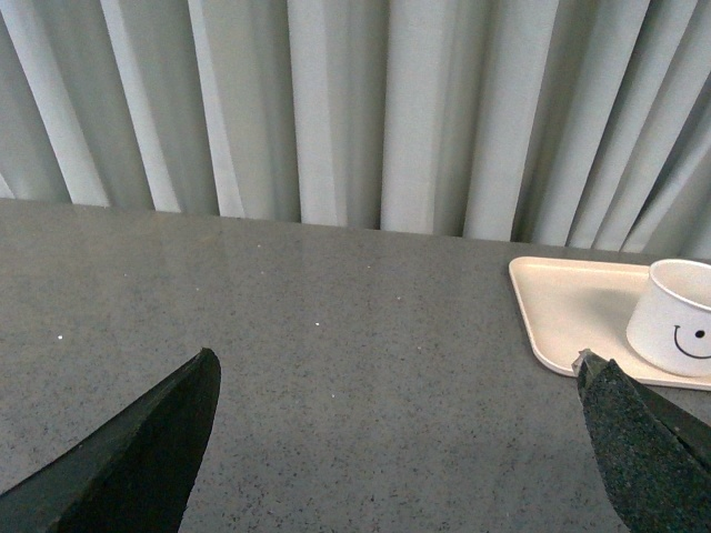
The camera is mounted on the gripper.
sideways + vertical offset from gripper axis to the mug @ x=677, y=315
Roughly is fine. right 29 centimeters, then down 17 centimeters
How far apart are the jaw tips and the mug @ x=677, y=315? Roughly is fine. 42 centimeters
